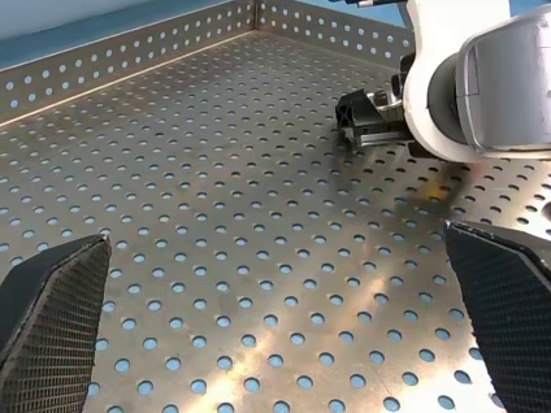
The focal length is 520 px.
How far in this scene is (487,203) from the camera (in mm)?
307

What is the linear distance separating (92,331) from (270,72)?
0.38 metres

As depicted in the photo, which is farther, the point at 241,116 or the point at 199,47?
the point at 199,47

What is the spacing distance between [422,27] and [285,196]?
0.384 feet

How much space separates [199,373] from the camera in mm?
208

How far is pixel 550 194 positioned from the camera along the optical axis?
0.32 metres

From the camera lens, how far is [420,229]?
28.6 centimetres

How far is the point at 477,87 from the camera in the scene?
21.3cm

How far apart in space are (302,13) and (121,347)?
385 mm

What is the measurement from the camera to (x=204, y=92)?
41.2 centimetres

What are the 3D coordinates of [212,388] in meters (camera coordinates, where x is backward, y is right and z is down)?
(-0.203, -0.025, 0.071)

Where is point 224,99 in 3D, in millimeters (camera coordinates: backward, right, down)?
(-402, -40, -85)

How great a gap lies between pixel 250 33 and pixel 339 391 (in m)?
0.41

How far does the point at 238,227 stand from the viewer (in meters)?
0.28

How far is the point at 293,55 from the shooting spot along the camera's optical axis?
0.48 m

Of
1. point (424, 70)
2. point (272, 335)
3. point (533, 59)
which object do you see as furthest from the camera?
point (424, 70)

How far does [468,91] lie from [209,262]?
0.14 m

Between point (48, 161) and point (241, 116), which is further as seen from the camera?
point (241, 116)

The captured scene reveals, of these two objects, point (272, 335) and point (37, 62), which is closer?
point (272, 335)

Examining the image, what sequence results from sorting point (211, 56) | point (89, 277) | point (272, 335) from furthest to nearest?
point (211, 56) → point (272, 335) → point (89, 277)

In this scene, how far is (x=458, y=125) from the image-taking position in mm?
251

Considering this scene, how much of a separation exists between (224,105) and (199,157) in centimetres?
7.4

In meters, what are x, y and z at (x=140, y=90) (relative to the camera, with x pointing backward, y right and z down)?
(-0.411, -0.110, -0.096)
